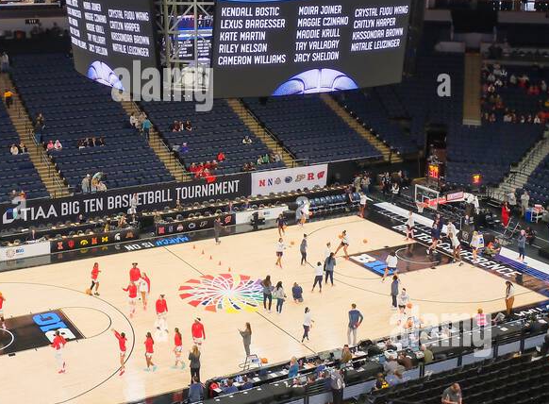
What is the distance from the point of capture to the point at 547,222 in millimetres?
33349

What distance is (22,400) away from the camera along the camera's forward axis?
18810 millimetres

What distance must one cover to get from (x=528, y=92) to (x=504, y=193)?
7.86 metres

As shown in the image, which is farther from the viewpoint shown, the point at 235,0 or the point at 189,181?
the point at 189,181

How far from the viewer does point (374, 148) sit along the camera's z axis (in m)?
38.7

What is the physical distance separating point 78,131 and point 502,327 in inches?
736

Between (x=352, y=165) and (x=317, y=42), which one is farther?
(x=352, y=165)

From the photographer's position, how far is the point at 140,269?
27350 mm

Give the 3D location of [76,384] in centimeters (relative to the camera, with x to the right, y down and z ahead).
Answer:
(-467, 431, 1968)

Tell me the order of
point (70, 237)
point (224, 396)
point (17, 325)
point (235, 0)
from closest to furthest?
point (235, 0) < point (224, 396) < point (17, 325) < point (70, 237)

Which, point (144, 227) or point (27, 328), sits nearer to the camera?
point (27, 328)

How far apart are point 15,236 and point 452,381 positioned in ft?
53.5

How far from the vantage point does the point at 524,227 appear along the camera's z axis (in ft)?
109

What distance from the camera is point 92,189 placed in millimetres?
31198

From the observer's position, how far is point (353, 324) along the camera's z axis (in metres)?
22.6

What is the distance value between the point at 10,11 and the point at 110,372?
2460 centimetres

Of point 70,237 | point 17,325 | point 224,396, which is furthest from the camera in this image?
point 70,237

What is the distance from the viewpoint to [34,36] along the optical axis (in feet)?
128

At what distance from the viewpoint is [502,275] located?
28.4 m

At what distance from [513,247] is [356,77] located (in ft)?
50.3

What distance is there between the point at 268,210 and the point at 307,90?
16.4m

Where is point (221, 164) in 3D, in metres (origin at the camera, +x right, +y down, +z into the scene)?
(-2.24, -1.56, 34.88)

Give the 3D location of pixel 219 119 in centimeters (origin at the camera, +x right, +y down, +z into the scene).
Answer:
(-252, -375, 3776)
